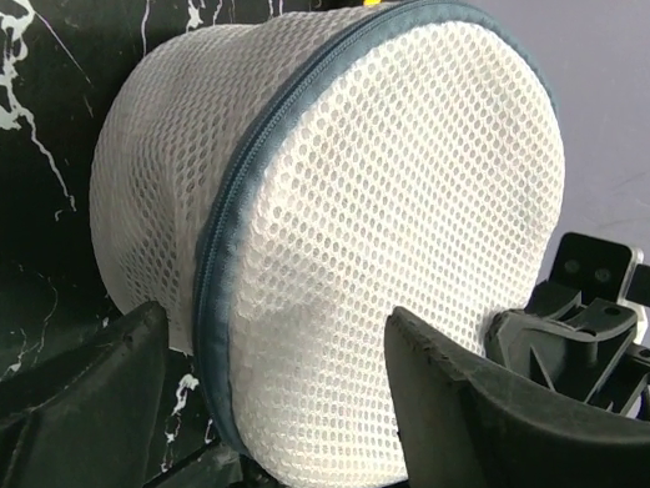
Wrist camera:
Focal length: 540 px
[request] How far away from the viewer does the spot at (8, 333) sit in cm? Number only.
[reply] 19
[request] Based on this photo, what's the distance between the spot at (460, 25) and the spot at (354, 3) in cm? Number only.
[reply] 21
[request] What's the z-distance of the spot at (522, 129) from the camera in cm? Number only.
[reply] 19
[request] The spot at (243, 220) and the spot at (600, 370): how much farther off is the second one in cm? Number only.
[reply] 14
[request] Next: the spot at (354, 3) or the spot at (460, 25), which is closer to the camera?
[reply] spot at (460, 25)
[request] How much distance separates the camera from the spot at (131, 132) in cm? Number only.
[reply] 18
